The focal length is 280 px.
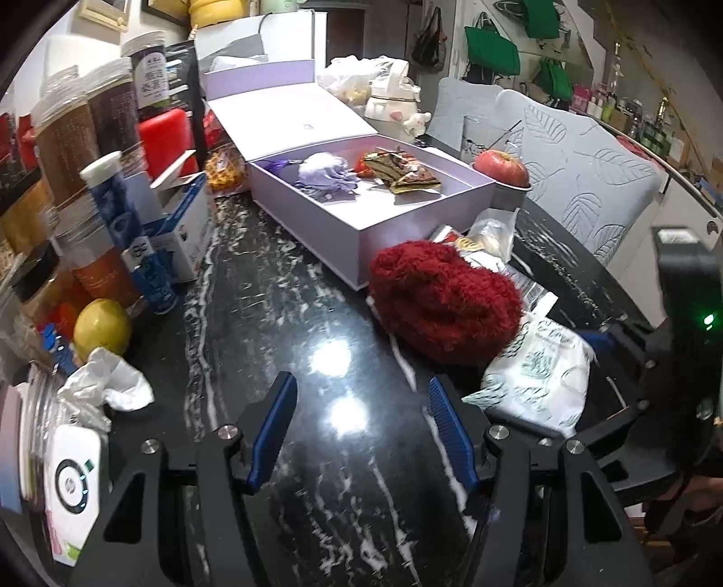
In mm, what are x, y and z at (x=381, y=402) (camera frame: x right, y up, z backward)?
(13, -61, -166)

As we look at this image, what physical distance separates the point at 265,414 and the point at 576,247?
1.428ft

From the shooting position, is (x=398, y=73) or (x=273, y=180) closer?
(x=273, y=180)

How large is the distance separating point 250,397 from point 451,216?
0.240m

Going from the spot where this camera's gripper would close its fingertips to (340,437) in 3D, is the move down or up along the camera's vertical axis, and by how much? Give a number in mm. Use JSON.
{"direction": "down", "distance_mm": 43}

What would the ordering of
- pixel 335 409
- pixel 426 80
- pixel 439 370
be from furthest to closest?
pixel 426 80 → pixel 439 370 → pixel 335 409

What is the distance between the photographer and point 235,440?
0.070 meters

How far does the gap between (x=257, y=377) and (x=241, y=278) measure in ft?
0.340

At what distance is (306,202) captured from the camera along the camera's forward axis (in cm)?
22.7

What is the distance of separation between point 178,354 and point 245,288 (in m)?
0.082

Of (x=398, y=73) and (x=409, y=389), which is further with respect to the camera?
(x=398, y=73)

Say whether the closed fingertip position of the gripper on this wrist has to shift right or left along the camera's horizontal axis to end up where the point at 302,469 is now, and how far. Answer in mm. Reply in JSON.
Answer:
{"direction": "left", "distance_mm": 32}

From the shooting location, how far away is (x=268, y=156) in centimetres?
30.6

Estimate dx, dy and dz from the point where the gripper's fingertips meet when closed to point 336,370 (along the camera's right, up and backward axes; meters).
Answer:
(-0.015, -0.008, -0.050)

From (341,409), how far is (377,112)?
46.2 centimetres

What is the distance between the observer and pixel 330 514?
11.8cm

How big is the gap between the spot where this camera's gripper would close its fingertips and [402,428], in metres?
0.053

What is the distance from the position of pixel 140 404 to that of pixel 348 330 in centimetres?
16.6

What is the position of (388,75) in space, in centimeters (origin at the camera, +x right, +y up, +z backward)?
(4.9, 39.0, -34.8)

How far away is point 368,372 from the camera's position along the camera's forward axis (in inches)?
7.11

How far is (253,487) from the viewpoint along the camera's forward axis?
2.39 inches

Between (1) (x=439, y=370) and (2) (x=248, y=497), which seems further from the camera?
(1) (x=439, y=370)

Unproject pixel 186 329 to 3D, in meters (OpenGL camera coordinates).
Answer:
(-0.142, -0.020, -0.195)

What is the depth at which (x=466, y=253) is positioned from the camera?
0.215 m

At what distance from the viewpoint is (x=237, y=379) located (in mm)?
171

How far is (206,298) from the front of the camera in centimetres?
21.8

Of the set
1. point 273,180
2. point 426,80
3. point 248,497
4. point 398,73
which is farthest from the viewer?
point 426,80
